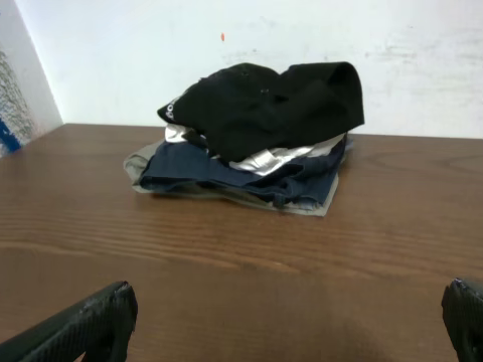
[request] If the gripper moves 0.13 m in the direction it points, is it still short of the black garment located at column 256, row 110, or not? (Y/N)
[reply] Y
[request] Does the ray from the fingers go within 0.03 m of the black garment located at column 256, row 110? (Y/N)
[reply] N
